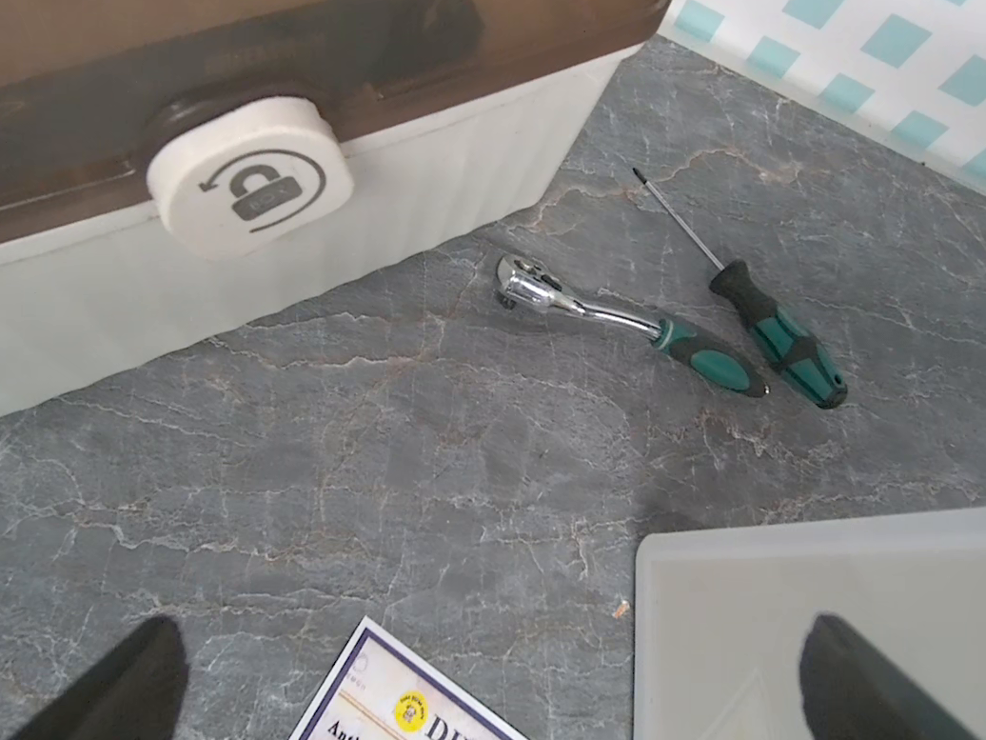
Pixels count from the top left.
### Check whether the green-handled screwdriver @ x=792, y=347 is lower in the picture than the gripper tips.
No

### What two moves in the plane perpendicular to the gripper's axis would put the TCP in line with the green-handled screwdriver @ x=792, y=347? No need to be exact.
Right 6 inches / down 3 inches

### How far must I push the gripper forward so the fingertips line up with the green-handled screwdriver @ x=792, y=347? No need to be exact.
9 inches

